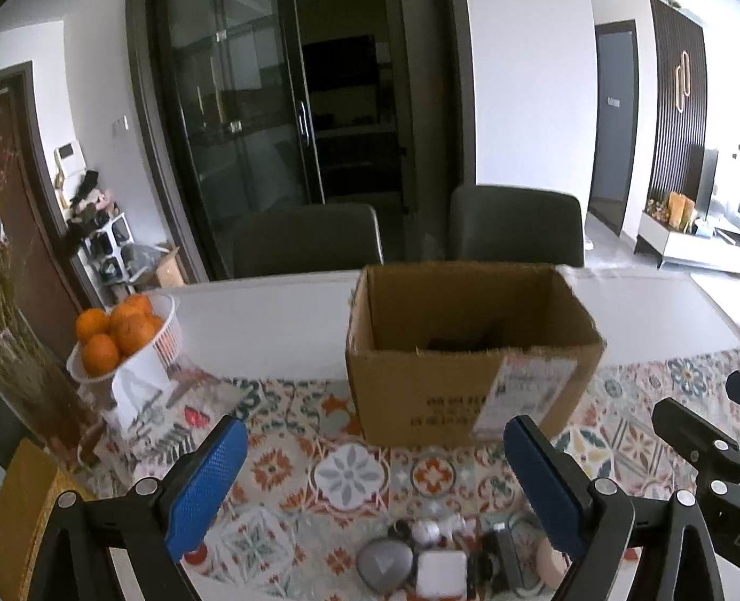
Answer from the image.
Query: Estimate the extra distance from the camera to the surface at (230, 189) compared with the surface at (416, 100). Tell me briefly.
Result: 20 cm.
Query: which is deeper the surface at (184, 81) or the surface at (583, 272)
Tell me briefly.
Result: The surface at (184, 81) is further.
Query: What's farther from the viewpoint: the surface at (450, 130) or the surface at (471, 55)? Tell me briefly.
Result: The surface at (450, 130) is the more distant one.
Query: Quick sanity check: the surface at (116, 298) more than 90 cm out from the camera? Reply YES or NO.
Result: YES
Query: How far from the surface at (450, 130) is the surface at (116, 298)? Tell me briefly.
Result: Around 205 cm, point to point.
